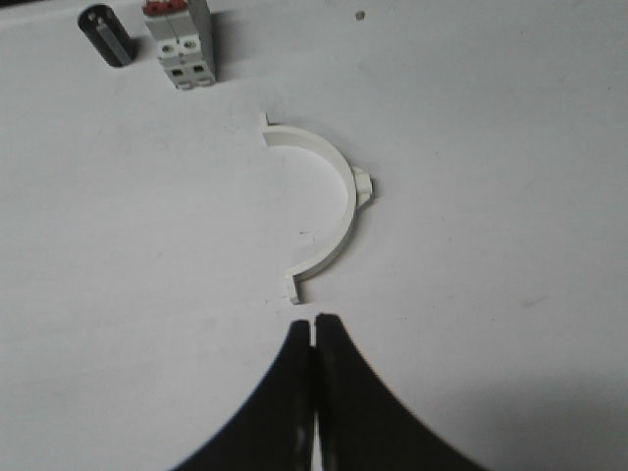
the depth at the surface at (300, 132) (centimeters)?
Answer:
About 36.2 cm.
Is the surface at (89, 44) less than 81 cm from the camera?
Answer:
Yep.
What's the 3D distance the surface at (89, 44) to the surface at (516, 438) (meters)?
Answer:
Looks like 0.458 m.
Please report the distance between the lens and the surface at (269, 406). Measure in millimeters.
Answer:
The depth is 77 mm.
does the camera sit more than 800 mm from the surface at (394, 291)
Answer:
Nope.
